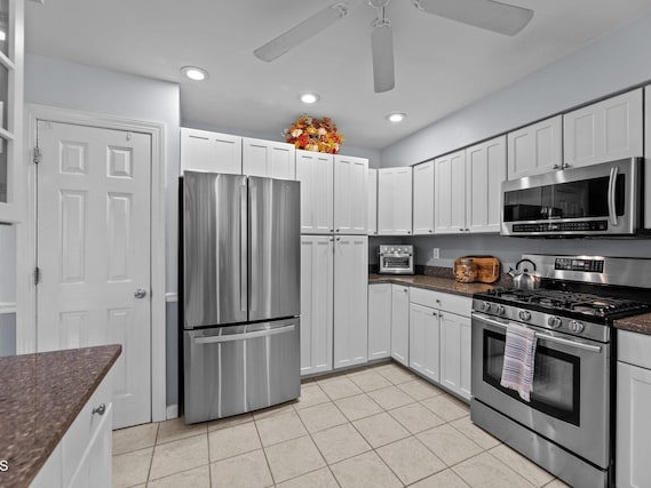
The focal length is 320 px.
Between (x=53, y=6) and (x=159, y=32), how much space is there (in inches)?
19.8

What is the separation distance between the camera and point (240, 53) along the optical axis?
2129 millimetres

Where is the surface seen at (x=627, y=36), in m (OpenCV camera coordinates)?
(1.78, -1.23, 1.79)

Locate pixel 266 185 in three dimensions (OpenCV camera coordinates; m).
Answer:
(-0.46, -0.45, 2.46)

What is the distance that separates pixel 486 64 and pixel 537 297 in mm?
1657

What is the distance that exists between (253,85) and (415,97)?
1378mm

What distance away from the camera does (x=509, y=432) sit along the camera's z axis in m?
1.96

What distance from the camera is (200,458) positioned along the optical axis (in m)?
1.94

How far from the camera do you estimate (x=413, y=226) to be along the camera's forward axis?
11.4ft

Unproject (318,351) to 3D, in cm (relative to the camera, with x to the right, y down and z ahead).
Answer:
(-6, 100, 295)

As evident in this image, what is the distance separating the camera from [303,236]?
290 cm

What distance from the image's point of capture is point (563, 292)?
2.24 meters

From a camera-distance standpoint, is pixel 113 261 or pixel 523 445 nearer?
pixel 523 445

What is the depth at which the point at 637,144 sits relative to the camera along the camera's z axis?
68.1 inches

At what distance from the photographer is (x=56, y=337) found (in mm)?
2166

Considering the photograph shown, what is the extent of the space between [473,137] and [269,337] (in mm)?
2479

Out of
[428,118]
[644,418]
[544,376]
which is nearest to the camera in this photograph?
[644,418]

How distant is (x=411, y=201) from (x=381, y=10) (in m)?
2.14

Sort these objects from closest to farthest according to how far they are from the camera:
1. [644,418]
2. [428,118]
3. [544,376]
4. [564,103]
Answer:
[644,418] < [544,376] < [564,103] < [428,118]

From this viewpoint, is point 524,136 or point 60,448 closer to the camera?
point 60,448

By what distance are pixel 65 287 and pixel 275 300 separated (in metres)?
1.39

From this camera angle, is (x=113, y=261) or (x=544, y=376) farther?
(x=113, y=261)

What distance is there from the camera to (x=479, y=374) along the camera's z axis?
2179 mm
